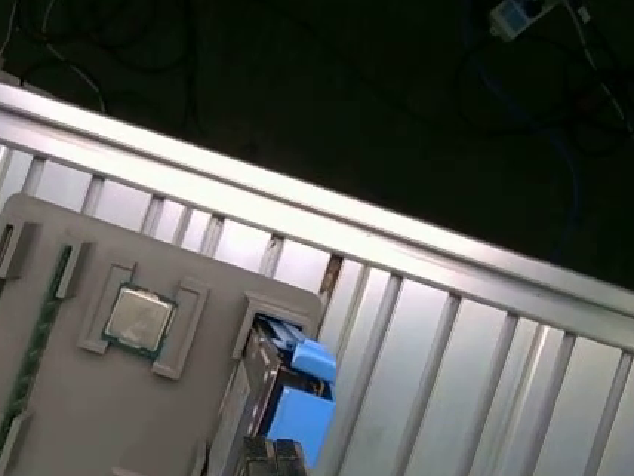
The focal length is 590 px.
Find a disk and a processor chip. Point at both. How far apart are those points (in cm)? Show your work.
Disk: pixel (299, 395), depth ~ 21.3 cm
Processor chip: pixel (139, 318), depth ~ 35.1 cm
Gap across the image ~ 8.3 cm
Depth gap = 35.1 - 21.3 = 13.8 cm
Total distance = sqrt(gap across the image**2 + depth gap**2) = sqrt(8.3**2 + 13.8**2) = 16.1 cm
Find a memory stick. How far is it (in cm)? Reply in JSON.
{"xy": [27, 372], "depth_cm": 34.7}
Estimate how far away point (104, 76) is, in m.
1.210
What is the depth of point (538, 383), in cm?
37.6
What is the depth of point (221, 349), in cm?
36.3
